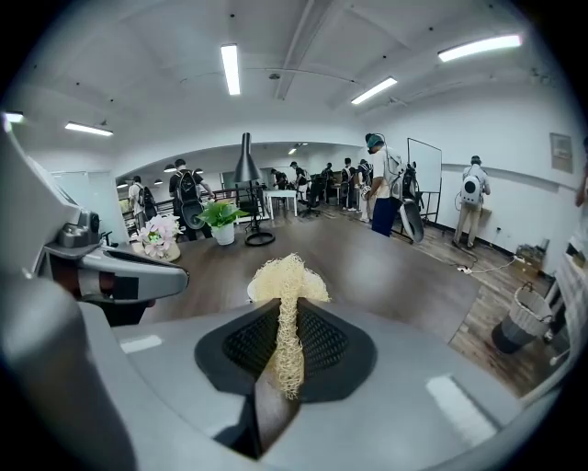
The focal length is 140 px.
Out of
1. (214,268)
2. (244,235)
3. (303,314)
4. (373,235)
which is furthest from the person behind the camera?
(244,235)

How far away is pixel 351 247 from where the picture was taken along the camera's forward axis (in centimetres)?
48.2

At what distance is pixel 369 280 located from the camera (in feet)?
1.035

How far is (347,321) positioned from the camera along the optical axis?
64mm

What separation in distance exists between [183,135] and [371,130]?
535.6 centimetres

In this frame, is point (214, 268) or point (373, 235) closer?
point (214, 268)

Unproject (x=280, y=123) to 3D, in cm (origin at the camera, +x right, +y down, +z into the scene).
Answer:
(-33.2, -295.4, 318.0)

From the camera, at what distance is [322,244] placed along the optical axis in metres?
0.531

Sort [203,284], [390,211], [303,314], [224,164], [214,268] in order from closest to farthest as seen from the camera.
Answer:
[303,314]
[203,284]
[214,268]
[390,211]
[224,164]

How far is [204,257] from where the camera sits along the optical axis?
49.2cm

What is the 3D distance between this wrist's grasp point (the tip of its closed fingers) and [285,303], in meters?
0.007

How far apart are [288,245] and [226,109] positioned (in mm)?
4270

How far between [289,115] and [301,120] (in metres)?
0.364

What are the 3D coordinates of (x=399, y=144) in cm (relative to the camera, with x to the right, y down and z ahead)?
(265.6, -220.5, 262.1)

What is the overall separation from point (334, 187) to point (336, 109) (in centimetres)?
241.0

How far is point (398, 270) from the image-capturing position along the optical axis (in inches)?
12.87

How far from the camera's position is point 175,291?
0.361ft

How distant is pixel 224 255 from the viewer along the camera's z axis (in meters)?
0.499

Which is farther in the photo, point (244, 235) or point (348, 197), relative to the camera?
point (348, 197)

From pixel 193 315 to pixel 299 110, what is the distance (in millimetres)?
4602

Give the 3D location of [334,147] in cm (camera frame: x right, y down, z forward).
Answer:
(143.4, -292.2, 421.2)

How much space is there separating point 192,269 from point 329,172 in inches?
170.03

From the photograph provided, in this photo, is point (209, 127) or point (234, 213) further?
point (209, 127)

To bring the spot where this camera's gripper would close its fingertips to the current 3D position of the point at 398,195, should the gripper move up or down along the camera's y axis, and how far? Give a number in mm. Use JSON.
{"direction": "up", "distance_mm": 450}

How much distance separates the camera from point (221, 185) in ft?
13.416

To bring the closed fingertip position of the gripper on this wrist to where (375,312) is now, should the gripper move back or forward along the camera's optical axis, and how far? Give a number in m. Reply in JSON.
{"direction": "forward", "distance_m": 0.121}

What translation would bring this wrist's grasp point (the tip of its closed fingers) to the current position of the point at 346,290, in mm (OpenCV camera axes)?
(132, 79, 190)
